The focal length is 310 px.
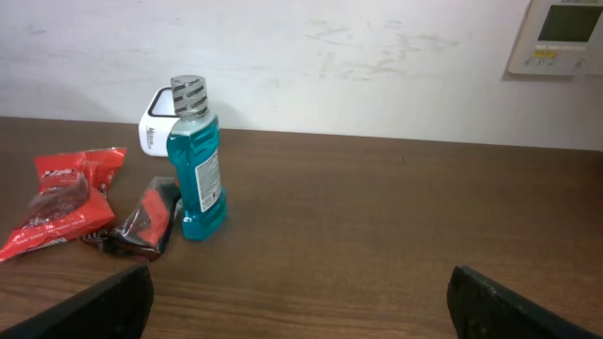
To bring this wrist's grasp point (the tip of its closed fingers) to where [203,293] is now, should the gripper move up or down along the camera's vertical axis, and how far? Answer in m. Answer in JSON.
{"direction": "down", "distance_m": 0.084}

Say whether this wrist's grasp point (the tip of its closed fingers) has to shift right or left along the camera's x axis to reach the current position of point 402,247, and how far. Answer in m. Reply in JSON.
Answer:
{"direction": "right", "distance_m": 0.120}

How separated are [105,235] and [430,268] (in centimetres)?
34.9

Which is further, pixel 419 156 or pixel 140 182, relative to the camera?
pixel 419 156

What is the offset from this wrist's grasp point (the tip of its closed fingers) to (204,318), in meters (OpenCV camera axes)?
(-0.082, 0.097, 0.171)

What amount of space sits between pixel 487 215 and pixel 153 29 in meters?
0.627

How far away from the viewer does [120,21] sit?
55.1 cm

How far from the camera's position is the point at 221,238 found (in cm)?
35.4

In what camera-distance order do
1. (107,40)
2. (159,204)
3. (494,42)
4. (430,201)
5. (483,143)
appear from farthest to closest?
(483,143), (107,40), (494,42), (430,201), (159,204)

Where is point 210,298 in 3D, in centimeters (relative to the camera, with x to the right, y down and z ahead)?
(-8.2, 12.2, 28.4)

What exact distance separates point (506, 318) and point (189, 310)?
0.266 meters

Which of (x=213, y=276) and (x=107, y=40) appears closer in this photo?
(x=213, y=276)

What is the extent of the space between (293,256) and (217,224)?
99 millimetres

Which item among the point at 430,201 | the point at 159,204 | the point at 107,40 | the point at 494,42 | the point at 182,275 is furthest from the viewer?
the point at 107,40

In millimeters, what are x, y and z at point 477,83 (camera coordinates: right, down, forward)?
(330, -157, 560)

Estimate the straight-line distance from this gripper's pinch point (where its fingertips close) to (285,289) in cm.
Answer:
21.8

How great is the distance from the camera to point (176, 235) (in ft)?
1.168

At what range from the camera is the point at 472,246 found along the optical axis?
35.6 cm

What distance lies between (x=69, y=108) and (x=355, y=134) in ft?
1.996

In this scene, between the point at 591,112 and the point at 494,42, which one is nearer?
the point at 494,42

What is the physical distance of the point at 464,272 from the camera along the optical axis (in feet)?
0.287

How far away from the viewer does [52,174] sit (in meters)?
0.386

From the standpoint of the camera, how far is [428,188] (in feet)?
1.518

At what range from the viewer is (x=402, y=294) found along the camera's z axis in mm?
295

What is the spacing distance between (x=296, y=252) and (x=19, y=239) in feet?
0.931

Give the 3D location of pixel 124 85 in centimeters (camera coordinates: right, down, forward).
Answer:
(-35.0, -16.8, 61.1)

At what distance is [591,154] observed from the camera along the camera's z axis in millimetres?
589
